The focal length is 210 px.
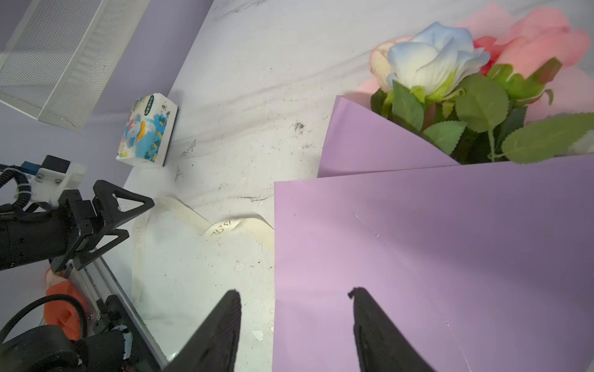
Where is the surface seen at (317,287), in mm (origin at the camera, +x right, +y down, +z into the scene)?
(25, 102, 213)

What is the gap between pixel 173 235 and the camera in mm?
389

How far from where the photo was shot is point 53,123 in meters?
0.32

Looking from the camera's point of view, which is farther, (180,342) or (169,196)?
(169,196)

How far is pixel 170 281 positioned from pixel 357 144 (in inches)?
14.63

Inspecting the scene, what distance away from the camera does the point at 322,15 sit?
1.205 feet

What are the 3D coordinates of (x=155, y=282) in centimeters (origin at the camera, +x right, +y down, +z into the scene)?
(-25.0, 17.3, 37.8)

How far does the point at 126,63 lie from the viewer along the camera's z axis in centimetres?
48.2

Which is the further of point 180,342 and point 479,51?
point 180,342

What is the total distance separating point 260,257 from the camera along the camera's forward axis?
0.982 feet

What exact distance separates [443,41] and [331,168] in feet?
0.47

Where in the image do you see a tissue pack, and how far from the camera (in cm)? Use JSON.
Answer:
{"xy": [148, 129], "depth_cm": 42.3}

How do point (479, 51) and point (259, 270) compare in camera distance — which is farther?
point (259, 270)

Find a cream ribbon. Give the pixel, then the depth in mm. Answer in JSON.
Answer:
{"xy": [225, 225], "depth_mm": 342}

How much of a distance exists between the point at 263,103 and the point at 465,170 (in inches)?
12.14

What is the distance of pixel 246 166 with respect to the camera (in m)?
0.35

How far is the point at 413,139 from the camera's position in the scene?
0.19m

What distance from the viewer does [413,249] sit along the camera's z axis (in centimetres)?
18.3

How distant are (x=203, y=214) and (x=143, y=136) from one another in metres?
0.20
